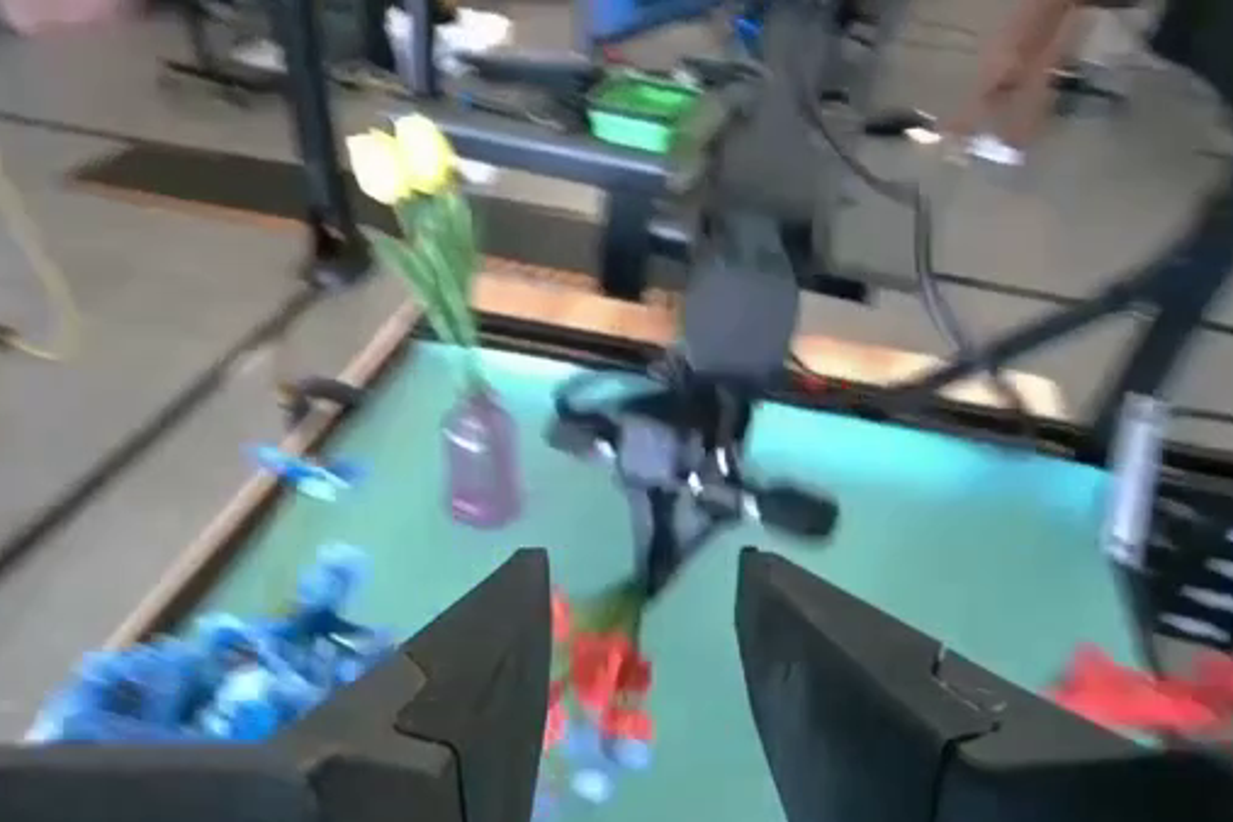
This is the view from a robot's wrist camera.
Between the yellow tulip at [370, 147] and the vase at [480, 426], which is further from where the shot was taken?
The vase.
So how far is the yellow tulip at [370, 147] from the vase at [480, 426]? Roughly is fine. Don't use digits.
Twenty-three centimetres.
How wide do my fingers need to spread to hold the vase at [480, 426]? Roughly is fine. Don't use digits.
Six centimetres.
